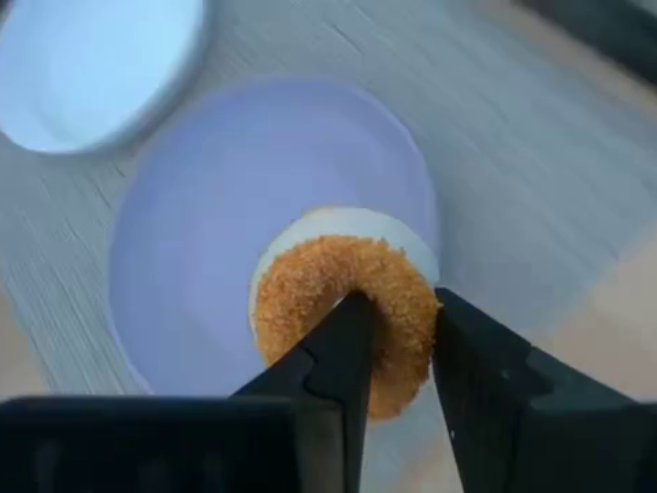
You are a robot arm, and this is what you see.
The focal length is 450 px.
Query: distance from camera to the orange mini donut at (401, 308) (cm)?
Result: 9.4 cm
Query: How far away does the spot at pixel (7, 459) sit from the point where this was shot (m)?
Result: 0.039 m
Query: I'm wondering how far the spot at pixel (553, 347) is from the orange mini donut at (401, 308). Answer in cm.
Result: 14.6 cm
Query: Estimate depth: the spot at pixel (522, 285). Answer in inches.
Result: 8.4 in
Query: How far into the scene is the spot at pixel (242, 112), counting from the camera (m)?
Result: 0.279 m
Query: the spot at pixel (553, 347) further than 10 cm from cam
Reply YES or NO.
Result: YES
